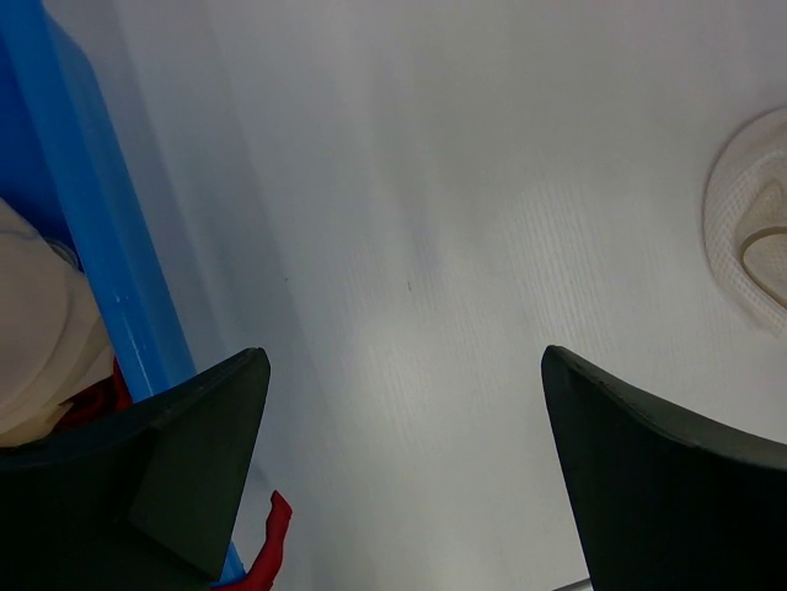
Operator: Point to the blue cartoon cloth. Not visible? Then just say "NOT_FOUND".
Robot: NOT_FOUND
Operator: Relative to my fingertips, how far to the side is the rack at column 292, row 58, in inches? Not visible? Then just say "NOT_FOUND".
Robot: NOT_FOUND
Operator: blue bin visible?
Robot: yes
